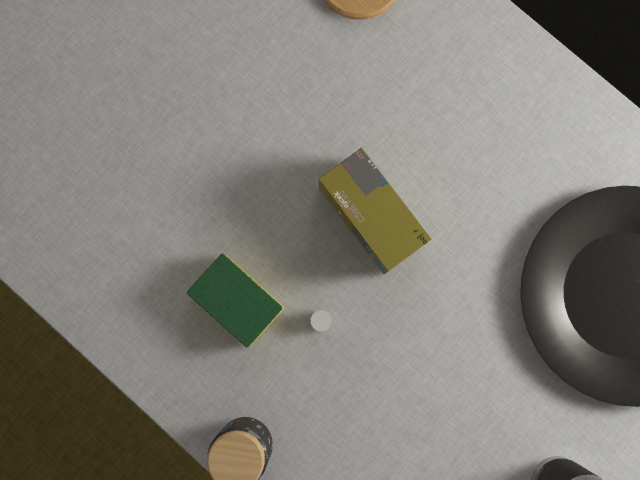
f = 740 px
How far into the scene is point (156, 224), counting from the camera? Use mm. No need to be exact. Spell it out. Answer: Nine hundred ten millimetres.
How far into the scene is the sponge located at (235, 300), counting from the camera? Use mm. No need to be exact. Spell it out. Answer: Eight hundred sixty-five millimetres.
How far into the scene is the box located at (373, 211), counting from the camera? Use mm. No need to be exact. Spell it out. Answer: Eight hundred thirty-nine millimetres.
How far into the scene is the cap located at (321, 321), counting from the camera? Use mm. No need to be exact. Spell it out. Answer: Eight hundred seventy-six millimetres.
